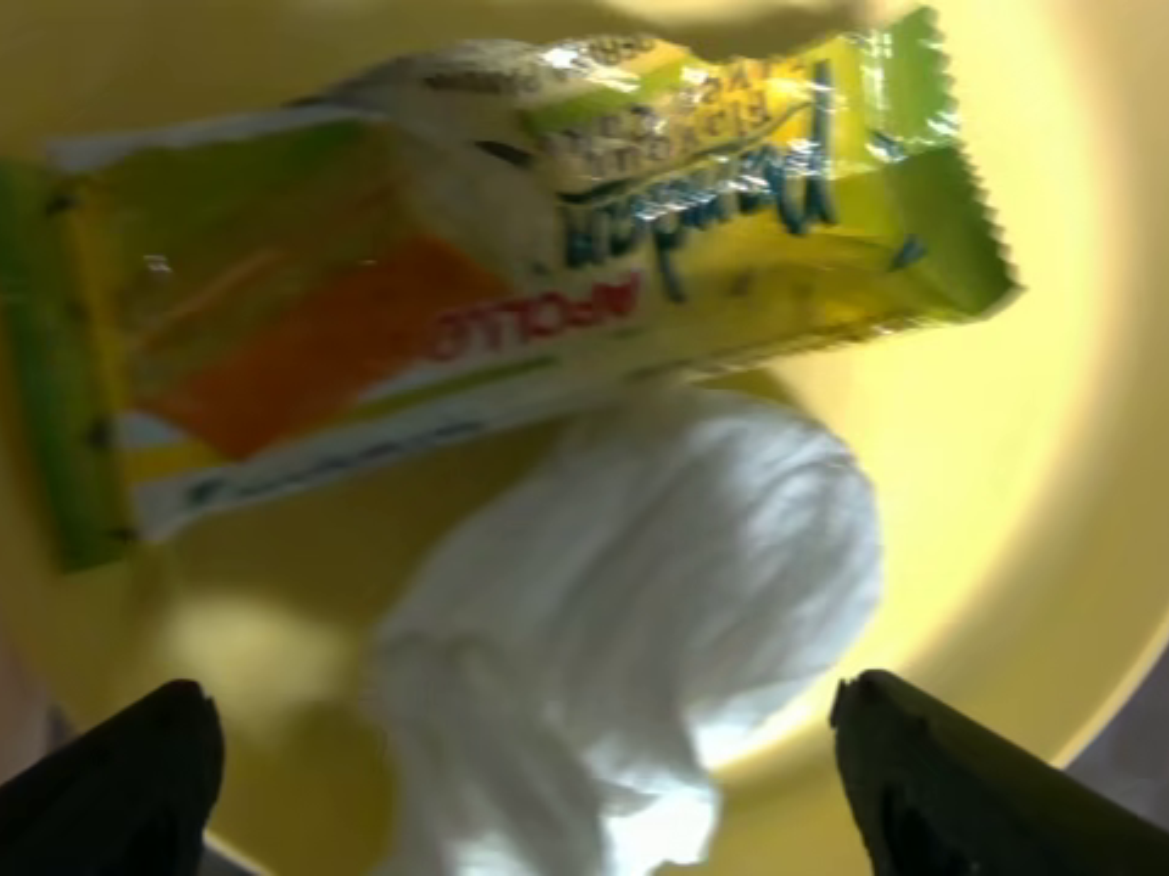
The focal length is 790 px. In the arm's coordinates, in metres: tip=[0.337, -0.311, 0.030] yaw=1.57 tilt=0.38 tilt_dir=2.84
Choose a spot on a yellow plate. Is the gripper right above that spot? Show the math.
Yellow plate: at (1053, 427)
Going straight down, the gripper lands at: (512, 719)
Offset right in the picture ≈ 0.091 m
Offset up in the picture ≈ 0.033 m
Picture right, in the arm's axes = (cos(yaw), sin(yaw)) = (cos(1.57), sin(1.57)) = (0.001, 1.000)
Picture up, in the arm's axes = (-sin(yaw), cos(yaw)) = (-1.000, 0.001)
Move = offset right × picture right + offset up × picture up = 0.091 × (0.001, 1.000) + 0.033 × (-1.000, 0.001) = (-0.033, 0.091) m
Target = tip + move = (0.337, -0.311) + (-0.033, 0.091) = (0.304, -0.220) m
Distance to move = √((-0.033)² + 0.091²) = 0.097 m
Lined up (within 0.02 m)? 0.097 ≥ 0.02, so no
